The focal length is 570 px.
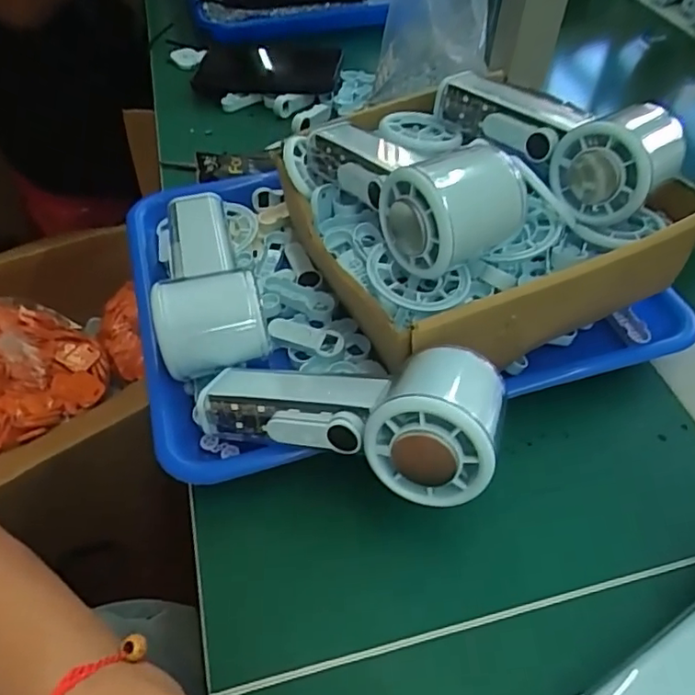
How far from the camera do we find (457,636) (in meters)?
0.270

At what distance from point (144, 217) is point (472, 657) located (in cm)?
35.7

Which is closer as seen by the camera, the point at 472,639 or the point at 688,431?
the point at 472,639

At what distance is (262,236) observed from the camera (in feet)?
1.404

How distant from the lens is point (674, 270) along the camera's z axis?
32.8 cm

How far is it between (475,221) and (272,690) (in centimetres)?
24.9

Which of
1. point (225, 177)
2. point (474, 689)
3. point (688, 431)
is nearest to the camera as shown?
point (474, 689)

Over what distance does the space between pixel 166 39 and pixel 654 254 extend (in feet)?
1.880

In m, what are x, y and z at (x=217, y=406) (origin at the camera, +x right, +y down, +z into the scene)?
(-0.069, 0.031, 0.305)

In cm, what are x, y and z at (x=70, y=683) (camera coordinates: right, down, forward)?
(-10.0, 12.1, 20.7)

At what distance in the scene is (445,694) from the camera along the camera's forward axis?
10.23 inches

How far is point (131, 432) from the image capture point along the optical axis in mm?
546

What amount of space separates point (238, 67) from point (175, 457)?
460mm

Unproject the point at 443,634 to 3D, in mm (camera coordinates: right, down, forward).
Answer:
(45, 135, 271)

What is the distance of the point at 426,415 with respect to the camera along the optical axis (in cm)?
24.2

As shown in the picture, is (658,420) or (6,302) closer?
(658,420)

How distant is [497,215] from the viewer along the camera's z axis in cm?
30.6

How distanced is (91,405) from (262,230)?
1.209 ft

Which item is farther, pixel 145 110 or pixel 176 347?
pixel 145 110

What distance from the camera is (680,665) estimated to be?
235 millimetres

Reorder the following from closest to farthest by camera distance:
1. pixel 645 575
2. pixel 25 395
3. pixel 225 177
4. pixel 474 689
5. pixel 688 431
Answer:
pixel 474 689 → pixel 645 575 → pixel 688 431 → pixel 225 177 → pixel 25 395

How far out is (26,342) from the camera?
64.3 centimetres

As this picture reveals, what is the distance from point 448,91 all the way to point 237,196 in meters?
0.171
